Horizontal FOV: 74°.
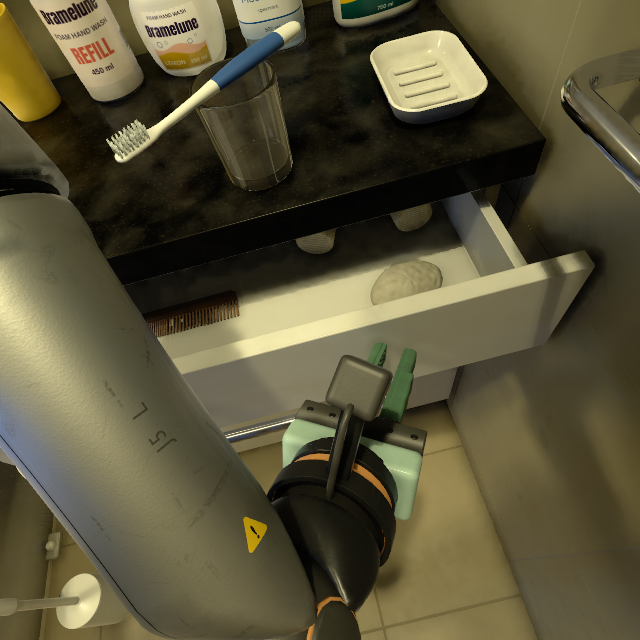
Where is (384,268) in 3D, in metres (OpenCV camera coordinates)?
(0.077, -0.062, 0.504)

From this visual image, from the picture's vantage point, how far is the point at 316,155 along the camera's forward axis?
0.398 m

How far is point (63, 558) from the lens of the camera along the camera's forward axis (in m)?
1.018

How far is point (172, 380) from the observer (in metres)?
0.151

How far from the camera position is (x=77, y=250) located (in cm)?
14.0

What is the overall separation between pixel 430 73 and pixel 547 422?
426 millimetres

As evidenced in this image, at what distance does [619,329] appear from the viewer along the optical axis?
348mm

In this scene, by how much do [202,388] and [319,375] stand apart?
4.30 inches

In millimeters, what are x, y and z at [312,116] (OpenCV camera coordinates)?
(-8, -208, 431)

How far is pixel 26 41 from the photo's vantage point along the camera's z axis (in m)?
0.476

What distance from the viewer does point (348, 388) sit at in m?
0.186

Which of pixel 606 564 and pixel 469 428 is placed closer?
pixel 606 564

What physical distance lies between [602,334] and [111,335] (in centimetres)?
39.5

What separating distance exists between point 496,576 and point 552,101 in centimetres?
89.2

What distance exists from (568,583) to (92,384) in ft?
2.355

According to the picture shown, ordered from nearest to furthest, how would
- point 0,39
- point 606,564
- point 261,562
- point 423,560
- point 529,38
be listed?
point 261,562 < point 529,38 < point 0,39 < point 606,564 < point 423,560

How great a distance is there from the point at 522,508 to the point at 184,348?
1.999 feet

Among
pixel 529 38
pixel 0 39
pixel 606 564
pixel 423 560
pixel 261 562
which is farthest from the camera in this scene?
pixel 423 560

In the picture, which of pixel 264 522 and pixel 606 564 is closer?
pixel 264 522

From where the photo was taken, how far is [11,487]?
96.6 centimetres

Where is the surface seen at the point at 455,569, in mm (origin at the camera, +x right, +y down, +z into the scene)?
(284, 524, 883)

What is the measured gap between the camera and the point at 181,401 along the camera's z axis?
0.490 feet

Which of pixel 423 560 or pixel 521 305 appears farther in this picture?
pixel 423 560
